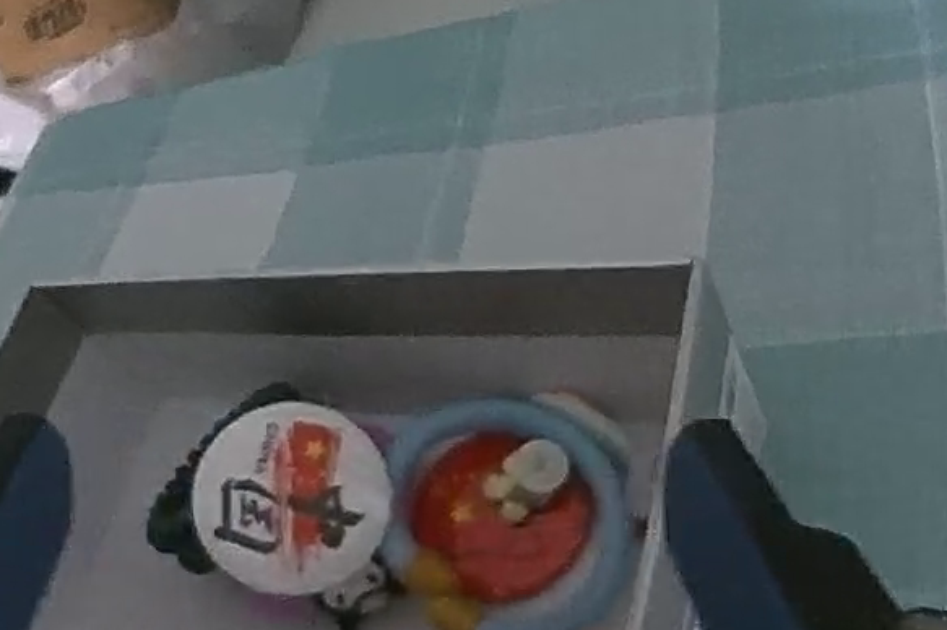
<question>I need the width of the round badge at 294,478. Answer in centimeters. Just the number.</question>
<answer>4.2</answer>
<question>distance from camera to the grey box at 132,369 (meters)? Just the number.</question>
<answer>0.279</answer>
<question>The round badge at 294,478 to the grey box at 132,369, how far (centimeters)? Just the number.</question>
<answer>9.4</answer>
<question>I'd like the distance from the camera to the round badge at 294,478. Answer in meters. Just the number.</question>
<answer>0.202</answer>
